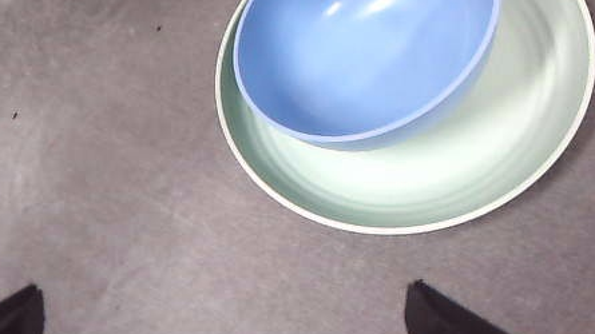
Do the gripper's fingertips sit more than 600 millimetres away from the bowl seen at x=368, y=27, measured in a straight line?
A) Yes
B) No
-> B) No
If the robot picked up the bowl seen at x=368, y=27, which horizontal direction would it need to carry it to reach the plate seen at x=535, y=107?
A) right
B) left
-> A) right
On the screen, which way vertically is the plate seen at x=535, y=107 from the bowl seen at x=368, y=27? Up or down?
A) down
B) up
-> A) down
